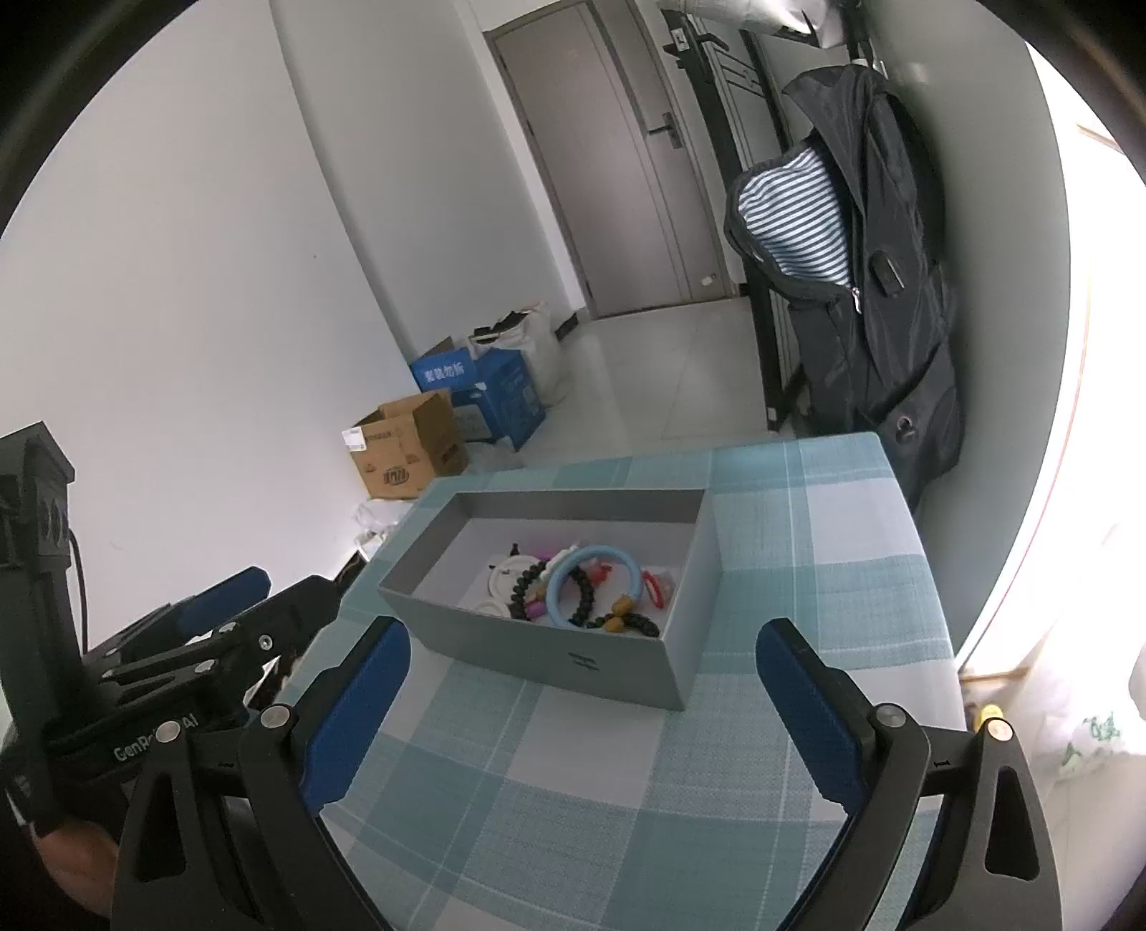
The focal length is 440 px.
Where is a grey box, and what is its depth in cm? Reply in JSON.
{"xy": [666, 528], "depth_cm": 24.0}
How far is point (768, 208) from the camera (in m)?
0.29
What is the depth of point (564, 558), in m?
0.25
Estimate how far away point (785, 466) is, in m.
0.31
